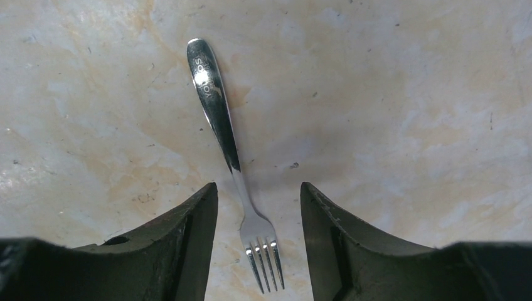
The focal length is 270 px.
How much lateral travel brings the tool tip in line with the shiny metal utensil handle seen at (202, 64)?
2.8 cm to the left
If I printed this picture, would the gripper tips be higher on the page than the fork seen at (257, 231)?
yes
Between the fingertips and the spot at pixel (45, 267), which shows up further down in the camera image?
the spot at pixel (45, 267)
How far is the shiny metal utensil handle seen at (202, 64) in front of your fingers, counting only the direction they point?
4.0 cm
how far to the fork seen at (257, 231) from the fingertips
4.9 cm
